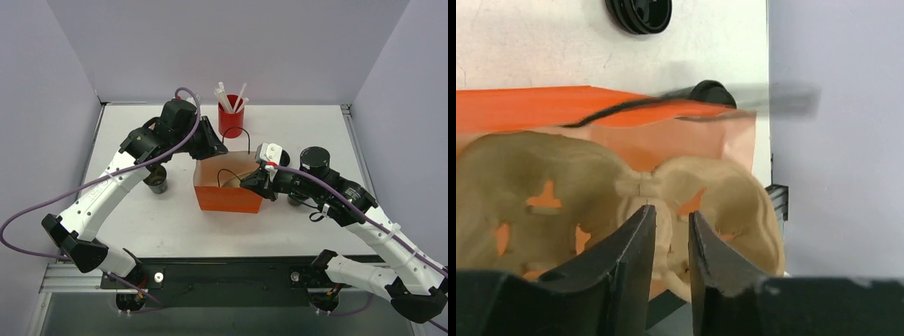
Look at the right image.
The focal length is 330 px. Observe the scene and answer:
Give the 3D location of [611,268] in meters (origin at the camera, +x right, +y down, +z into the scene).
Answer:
(-0.016, 0.024, 0.079)

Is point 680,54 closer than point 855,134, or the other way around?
point 680,54

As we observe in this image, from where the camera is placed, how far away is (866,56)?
61.2cm

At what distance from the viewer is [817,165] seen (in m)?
0.748

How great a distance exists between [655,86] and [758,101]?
10.81 inches

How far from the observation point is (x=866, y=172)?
677mm

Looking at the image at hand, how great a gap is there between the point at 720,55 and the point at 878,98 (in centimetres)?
30.7

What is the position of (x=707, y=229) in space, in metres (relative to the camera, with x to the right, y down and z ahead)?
(0.010, 0.021, 0.113)

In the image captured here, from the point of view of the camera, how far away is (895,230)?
0.672 metres

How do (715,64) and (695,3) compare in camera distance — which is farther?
(715,64)

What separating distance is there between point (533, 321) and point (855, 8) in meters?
0.722

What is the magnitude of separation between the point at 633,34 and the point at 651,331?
49.5 cm

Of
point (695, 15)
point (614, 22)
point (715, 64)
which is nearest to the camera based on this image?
point (614, 22)

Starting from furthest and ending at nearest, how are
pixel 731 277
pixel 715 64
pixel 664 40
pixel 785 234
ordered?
pixel 785 234 → pixel 715 64 → pixel 664 40 → pixel 731 277

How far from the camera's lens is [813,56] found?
2.227 ft

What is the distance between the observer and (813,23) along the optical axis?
2.153ft

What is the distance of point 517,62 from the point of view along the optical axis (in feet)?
1.268

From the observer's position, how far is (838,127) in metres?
0.688

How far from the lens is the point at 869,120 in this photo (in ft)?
2.103

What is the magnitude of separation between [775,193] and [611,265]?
2.513 ft

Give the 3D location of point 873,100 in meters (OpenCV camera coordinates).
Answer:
(0.367, -0.128, 0.625)

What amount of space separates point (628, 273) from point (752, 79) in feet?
2.145

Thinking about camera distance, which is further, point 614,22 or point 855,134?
point 855,134
